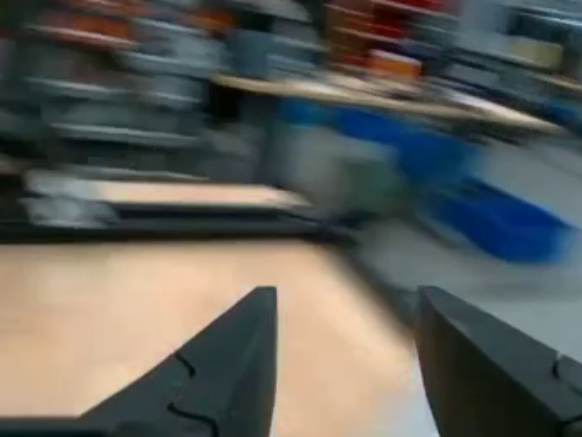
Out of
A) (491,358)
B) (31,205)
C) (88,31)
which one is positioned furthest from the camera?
(88,31)

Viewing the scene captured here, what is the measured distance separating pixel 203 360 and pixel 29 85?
53.3 cm

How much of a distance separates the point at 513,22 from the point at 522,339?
543.2 centimetres

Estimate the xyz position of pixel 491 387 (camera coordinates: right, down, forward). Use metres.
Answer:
(0.027, 0.023, 0.073)

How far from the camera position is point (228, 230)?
0.67 m

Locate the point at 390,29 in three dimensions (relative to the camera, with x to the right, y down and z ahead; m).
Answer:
(0.834, -1.582, 4.524)

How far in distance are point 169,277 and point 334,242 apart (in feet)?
0.75

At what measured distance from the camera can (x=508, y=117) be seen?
8.944 feet

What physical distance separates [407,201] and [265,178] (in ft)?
3.33

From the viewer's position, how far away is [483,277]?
2705 mm

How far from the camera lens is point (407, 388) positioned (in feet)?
1.58

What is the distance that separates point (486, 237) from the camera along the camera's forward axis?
2972mm

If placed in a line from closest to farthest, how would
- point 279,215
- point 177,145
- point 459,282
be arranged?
point 279,215, point 177,145, point 459,282

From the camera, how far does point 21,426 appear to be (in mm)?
35

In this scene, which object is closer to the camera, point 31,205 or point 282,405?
point 282,405

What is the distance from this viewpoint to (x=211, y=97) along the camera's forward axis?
2.30 meters

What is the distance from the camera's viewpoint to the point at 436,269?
105.68 inches

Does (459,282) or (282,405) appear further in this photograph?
(459,282)

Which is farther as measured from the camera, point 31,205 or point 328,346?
point 31,205

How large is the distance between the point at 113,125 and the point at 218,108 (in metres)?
0.48

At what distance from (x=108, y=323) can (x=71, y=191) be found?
0.22m

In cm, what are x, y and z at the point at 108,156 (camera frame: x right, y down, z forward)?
(-72.8, -25.0, 217.0)

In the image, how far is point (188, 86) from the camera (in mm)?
2141
